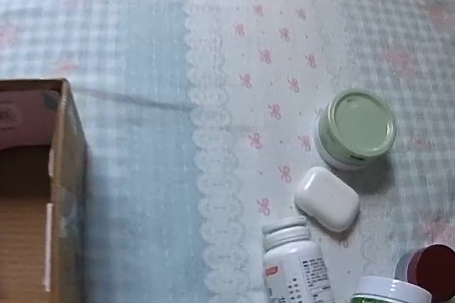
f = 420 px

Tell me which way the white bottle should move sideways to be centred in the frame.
left

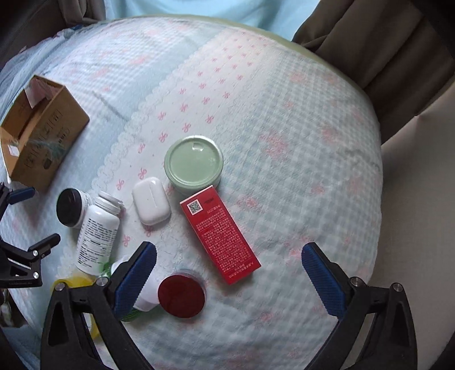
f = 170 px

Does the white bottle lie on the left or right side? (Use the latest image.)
left

